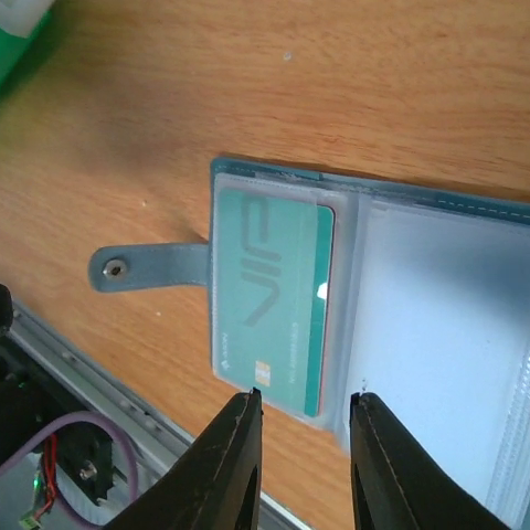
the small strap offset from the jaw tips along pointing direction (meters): 0.099
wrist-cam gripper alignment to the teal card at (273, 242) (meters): 0.013 to the left, 0.007 up
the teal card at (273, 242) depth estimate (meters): 0.165
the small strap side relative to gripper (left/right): left
